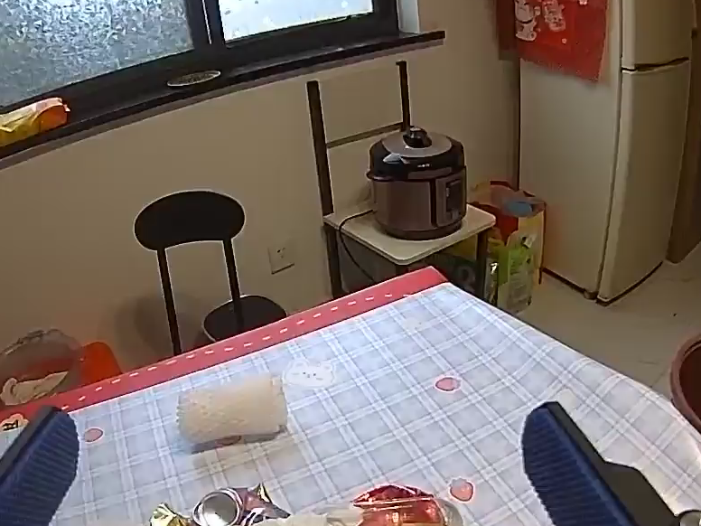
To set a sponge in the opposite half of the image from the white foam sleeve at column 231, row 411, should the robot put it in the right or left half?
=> right
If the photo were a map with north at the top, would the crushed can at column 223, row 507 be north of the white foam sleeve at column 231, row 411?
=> no
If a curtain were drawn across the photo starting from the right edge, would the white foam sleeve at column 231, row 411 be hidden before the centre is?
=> no
